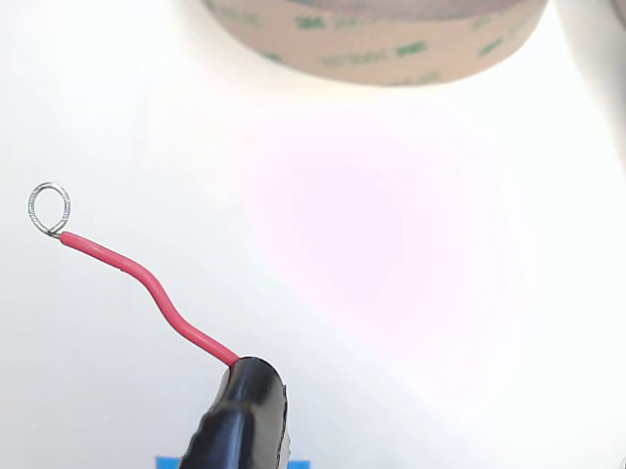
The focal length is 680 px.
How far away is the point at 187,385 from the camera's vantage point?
0.862ft

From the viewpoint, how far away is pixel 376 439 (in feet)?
0.856

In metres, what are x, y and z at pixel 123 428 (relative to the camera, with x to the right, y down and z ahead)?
(-0.084, 0.078, 0.252)

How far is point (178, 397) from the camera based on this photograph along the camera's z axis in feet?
0.854

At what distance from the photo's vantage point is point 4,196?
0.289m

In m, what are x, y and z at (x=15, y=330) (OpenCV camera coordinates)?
(-0.140, 0.041, 0.264)

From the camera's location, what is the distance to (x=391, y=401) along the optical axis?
0.268 m

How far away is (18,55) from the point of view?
0.315m

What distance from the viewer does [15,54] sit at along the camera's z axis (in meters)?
0.315

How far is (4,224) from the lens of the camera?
0.283 m

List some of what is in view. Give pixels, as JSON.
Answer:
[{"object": "blue cube", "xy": [171, 461]}, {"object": "small metal ring", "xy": [48, 208]}, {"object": "red wire", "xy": [146, 282]}]
